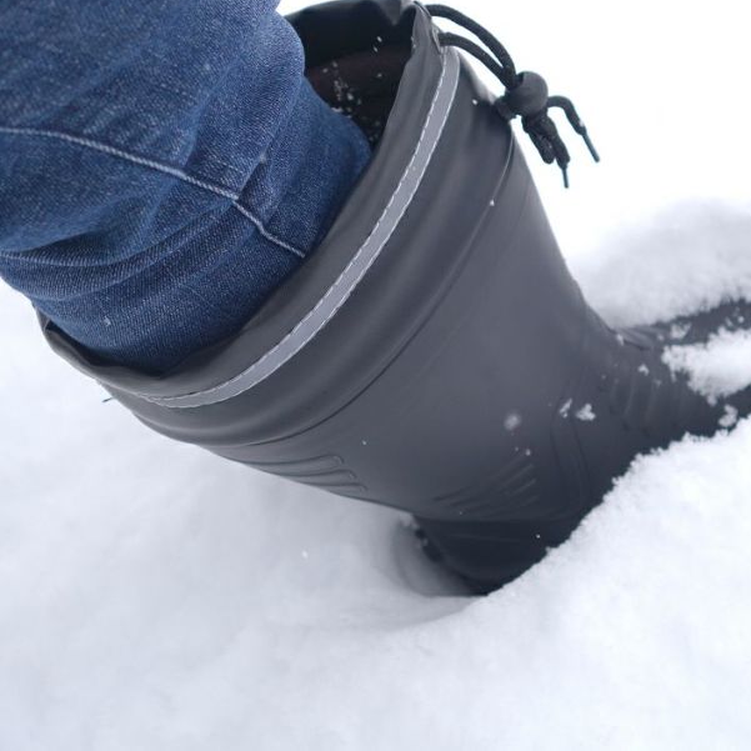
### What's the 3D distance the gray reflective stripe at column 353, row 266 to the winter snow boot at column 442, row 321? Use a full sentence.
A string stretched from the gray reflective stripe at column 353, row 266 to the winter snow boot at column 442, row 321 would measure 2.4 in.

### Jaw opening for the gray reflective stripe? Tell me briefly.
The gray reflective stripe has a width of 0.3 in.

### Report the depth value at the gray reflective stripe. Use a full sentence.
The gray reflective stripe lies at roughly 20.1 in from the camera.

